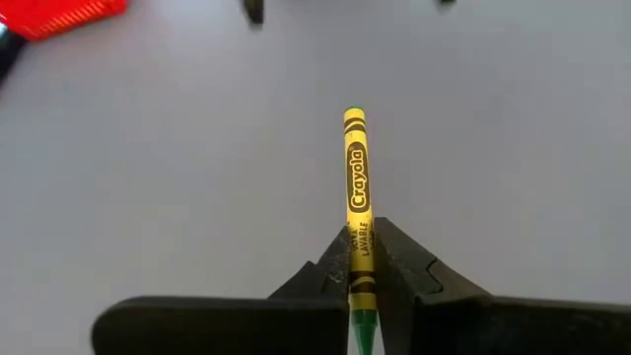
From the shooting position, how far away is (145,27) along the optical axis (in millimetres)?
351

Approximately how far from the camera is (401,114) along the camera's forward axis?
213 mm

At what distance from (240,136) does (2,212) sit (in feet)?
0.635

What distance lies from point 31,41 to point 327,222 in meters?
0.457

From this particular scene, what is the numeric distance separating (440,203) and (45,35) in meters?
0.485

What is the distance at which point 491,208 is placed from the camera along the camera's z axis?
0.167 metres

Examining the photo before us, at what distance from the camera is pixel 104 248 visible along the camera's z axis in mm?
205

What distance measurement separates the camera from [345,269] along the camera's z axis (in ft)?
0.231

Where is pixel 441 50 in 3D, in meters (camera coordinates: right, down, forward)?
(0.092, -0.097, 0.238)

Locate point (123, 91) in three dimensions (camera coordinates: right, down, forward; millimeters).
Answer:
(-181, -83, 295)

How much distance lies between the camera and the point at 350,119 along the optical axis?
0.414 feet

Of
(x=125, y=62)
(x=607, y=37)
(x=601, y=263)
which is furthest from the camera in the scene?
(x=125, y=62)

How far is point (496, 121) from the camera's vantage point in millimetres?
195

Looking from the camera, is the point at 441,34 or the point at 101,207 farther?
the point at 441,34

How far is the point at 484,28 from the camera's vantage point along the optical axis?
0.241m

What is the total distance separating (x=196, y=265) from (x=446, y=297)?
0.161 metres

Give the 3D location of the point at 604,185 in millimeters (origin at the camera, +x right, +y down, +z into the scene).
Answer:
(147, 3, 161)

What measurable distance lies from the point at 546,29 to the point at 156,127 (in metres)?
0.305

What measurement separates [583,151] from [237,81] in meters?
0.243

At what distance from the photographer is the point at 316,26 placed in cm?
28.6

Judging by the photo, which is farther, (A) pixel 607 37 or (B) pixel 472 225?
(A) pixel 607 37

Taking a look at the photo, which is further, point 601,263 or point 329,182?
point 329,182

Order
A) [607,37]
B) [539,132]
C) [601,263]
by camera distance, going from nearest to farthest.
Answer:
[601,263] → [539,132] → [607,37]
